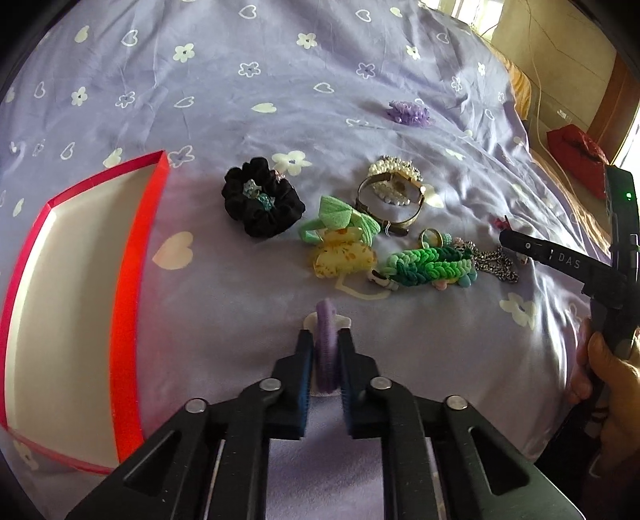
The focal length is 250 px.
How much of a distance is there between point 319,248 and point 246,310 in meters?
0.061

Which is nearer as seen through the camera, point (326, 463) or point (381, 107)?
point (326, 463)

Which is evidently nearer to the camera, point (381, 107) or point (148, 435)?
point (148, 435)

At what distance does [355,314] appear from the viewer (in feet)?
0.481

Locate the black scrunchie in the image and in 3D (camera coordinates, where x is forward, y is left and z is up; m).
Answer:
[262,200], at (0.181, 0.048, 0.057)

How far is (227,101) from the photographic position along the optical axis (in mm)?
295

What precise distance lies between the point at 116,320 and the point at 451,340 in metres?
0.203

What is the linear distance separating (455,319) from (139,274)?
0.225m

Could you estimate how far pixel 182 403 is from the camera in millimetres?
105

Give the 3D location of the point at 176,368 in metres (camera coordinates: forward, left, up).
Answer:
(0.116, 0.084, -0.054)

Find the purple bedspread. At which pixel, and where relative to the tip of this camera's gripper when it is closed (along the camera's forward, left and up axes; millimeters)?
[248, 100], offset (173, 118, 307)

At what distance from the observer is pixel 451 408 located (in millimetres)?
62

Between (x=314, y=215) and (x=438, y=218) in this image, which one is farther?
(x=438, y=218)

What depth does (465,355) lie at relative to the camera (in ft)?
0.431

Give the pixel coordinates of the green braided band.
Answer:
[430,266]

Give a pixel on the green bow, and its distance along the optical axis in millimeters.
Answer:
(340, 218), 153 millimeters

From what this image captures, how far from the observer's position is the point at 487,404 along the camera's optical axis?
0.364ft

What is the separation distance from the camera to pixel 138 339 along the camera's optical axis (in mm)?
120

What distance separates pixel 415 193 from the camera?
0.687 feet

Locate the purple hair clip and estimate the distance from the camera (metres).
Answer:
[326,324], 0.121 metres

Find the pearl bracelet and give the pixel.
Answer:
(394, 180)

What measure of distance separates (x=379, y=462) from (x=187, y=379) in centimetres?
11.0

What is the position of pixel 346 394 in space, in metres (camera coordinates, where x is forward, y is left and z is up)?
(0.078, -0.008, -0.041)
